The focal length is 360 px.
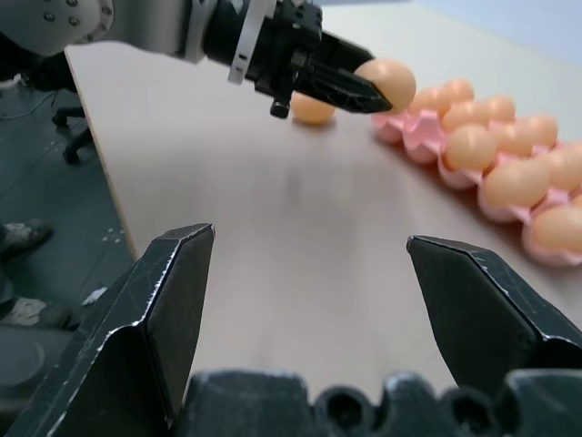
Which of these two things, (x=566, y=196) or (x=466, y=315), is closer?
(x=466, y=315)

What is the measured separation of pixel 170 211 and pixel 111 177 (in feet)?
0.217

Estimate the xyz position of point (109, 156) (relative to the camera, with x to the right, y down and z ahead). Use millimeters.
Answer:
(-156, -53, 316)

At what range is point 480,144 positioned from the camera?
0.954 ft

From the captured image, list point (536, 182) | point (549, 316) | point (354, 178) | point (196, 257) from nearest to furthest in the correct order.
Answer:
point (549, 316), point (196, 257), point (536, 182), point (354, 178)

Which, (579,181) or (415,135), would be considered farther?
(415,135)

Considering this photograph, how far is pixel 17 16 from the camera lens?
0.197 metres

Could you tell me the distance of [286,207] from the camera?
0.294 metres

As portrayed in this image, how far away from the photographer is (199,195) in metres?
0.294

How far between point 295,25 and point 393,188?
163 millimetres

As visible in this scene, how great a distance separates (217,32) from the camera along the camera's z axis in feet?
0.797

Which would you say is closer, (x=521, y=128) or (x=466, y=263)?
(x=466, y=263)

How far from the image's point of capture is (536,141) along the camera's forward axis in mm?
331

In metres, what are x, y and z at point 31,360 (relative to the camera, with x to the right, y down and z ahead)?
(-0.228, 0.130, 0.317)

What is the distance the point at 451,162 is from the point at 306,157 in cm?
12.9

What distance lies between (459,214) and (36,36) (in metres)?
0.327

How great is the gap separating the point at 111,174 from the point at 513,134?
0.349m

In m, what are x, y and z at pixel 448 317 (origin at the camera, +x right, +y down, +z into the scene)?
(0.038, 0.023, 0.082)

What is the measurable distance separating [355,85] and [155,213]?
0.181 m

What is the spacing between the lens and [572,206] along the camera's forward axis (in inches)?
10.07

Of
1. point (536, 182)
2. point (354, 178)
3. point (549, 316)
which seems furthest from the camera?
point (354, 178)

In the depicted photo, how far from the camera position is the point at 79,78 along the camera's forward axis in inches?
16.30

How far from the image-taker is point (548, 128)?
33.5 centimetres
